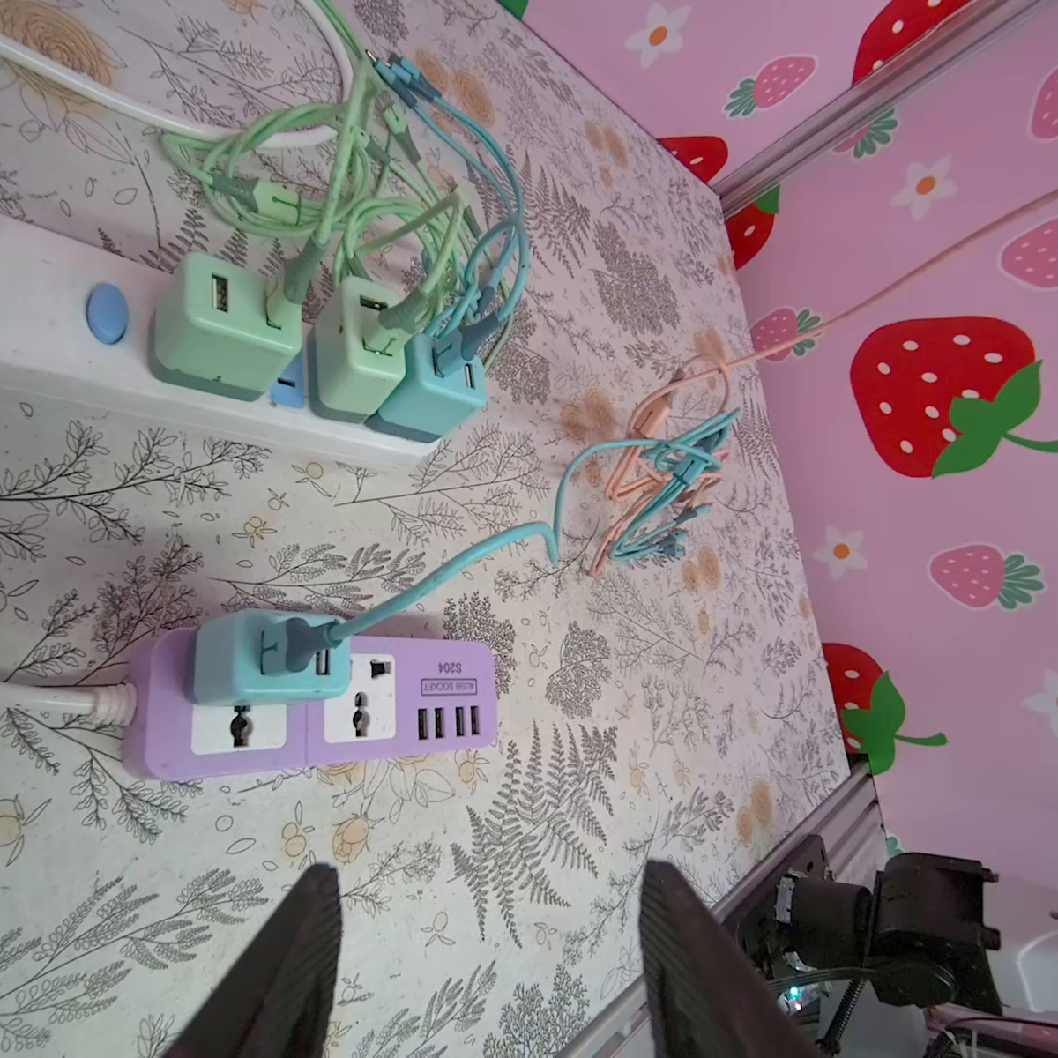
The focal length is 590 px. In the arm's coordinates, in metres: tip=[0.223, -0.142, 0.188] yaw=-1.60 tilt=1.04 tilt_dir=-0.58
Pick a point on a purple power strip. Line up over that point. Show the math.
Purple power strip: at (305, 733)
Spot straight below the gripper: (181, 826)
Gap right in the image ~ 0.030 m
Gap up in the image ~ 0.031 m
Image right, in the arm's axes = (cos(yaw), sin(yaw)) = (cos(-1.60), sin(-1.60)) = (-0.029, -1.000)
Image up, in the arm's axes = (-sin(yaw), cos(yaw)) = (1.000, -0.029)
Move = gap right * image right + gap up * image up = 0.030 * (-0.029, -1.000) + 0.031 * (1.000, -0.029) = (0.030, -0.031) m
Target = tip + move = (0.223, -0.142) + (0.030, -0.031) = (0.253, -0.173) m
Distance to move = sqrt(0.030**2 + (-0.031)**2) = 0.043 m
Lined up before moving (within 0.02 m)? 0.043 >= 0.02, so no
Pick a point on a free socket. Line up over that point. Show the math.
Free socket: at (358, 716)
Spot straight below the gripper: (181, 826)
Gap right in the image ~ 0.055 m
Gap up in the image ~ 0.039 m
Image right, in the arm's axes = (cos(yaw), sin(yaw)) = (cos(-1.60), sin(-1.60)) = (-0.029, -1.000)
Image up, in the arm's axes = (-sin(yaw), cos(yaw)) = (1.000, -0.029)
Move = gap right * image right + gap up * image up = 0.055 * (-0.029, -1.000) + 0.039 * (1.000, -0.029) = (0.037, -0.056) m
Target = tip + move = (0.223, -0.142) + (0.037, -0.056) = (0.260, -0.198) m
Distance to move = sqrt(0.037**2 + (-0.056)**2) = 0.067 m
Lined up before moving (within 0.02 m)? 0.067 >= 0.02, so no
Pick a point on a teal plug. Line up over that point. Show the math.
Teal plug: at (433, 394)
Spot straight below the gripper: (181, 826)
Gap right in the image ~ 0.050 m
Gap up in the image ~ 0.159 m
Image right, in the arm's axes = (cos(yaw), sin(yaw)) = (cos(-1.60), sin(-1.60)) = (-0.029, -1.000)
Image up, in the arm's axes = (-sin(yaw), cos(yaw)) = (1.000, -0.029)
Move = gap right * image right + gap up * image up = 0.050 * (-0.029, -1.000) + 0.159 * (1.000, -0.029) = (0.158, -0.055) m
Target = tip + move = (0.223, -0.142) + (0.158, -0.055) = (0.381, -0.197) m
Distance to move = sqrt(0.158**2 + (-0.055)**2) = 0.167 m
Lined up before moving (within 0.02 m)? 0.167 >= 0.02, so no
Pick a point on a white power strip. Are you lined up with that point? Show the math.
White power strip: at (40, 310)
Spot straight below the gripper: (181, 826)
Gap right in the image ~ -0.079 m
Gap up in the image ~ 0.153 m
Image right, in the arm's axes = (cos(yaw), sin(yaw)) = (cos(-1.60), sin(-1.60)) = (-0.029, -1.000)
Image up, in the arm's axes = (-sin(yaw), cos(yaw)) = (1.000, -0.029)
Move = gap right * image right + gap up * image up = -0.079 * (-0.029, -1.000) + 0.153 * (1.000, -0.029) = (0.155, 0.075) m
Target = tip + move = (0.223, -0.142) + (0.155, 0.075) = (0.378, -0.067) m
Distance to move = sqrt(0.155**2 + 0.075**2) = 0.172 m
Lined up (within 0.02 m)? 0.172 >= 0.02, so no
